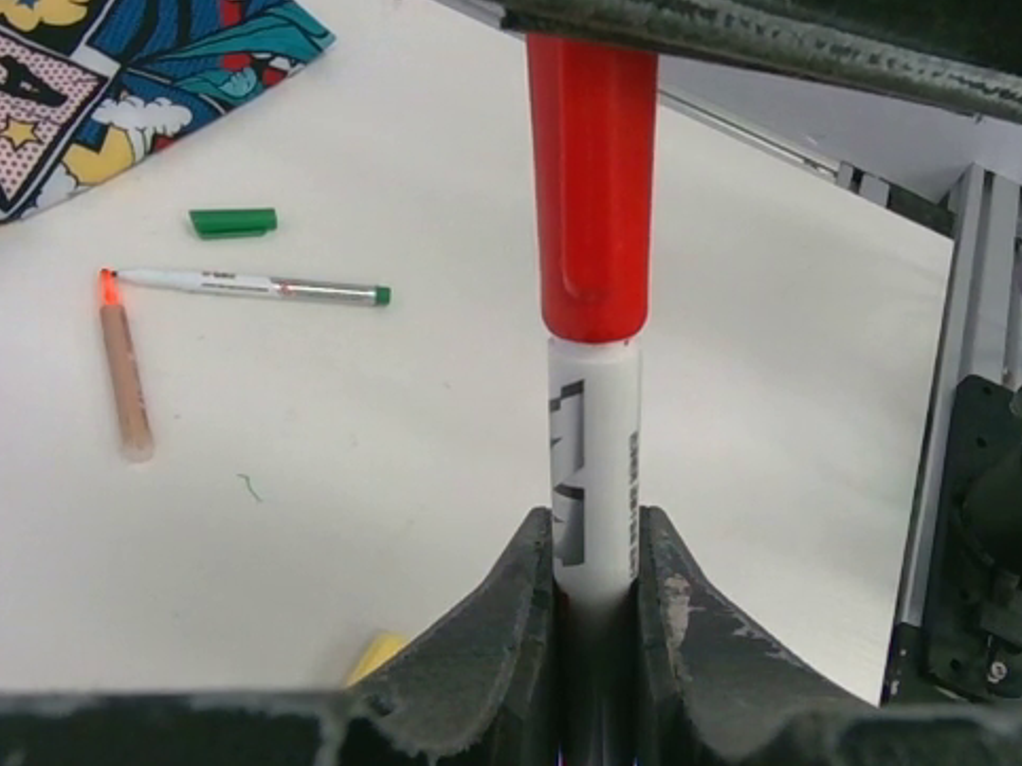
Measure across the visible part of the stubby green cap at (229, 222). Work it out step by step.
Physical size ≈ 4.2 cm
Opposite edges: (191, 225), (278, 220)
Size in pixels = √((278 − 191)² + (225 − 220)²) = 87 px
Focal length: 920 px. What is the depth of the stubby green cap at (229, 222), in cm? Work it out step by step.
Depth = focal length × physical size / size in pixels = 920 × 4.2 / 87 = 44.4 cm
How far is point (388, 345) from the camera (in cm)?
46.2
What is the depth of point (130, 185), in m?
0.470
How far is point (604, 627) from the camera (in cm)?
10.7
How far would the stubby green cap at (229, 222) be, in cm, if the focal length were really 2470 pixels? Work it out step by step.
Depth = focal length × physical size / size in pixels = 2470 × 4.2 / 87 = 119.2 cm
